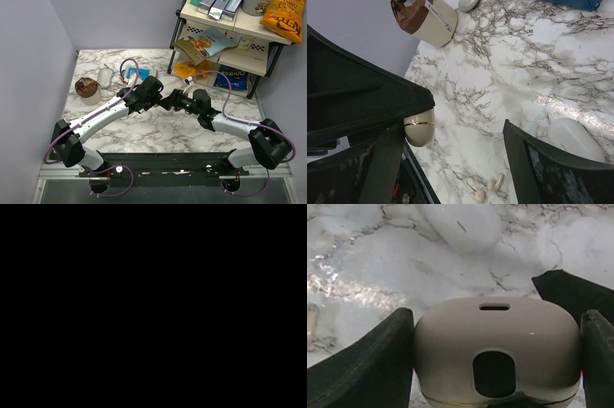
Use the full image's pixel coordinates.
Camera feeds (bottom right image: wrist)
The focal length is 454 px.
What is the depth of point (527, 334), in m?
0.131
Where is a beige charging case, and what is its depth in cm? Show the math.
Location: (496, 356)
Opposite edges: (415, 358), (579, 358)
Apparent size = 579 - 415 = 164 px
Real size ≈ 5.0 cm
Depth = focal length * real size / apparent size = 454 * 5.0 / 164 = 13.8 cm
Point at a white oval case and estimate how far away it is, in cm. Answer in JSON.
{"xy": [458, 209], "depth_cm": 29.1}
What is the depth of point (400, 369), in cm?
12.1
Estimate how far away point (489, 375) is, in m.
0.133
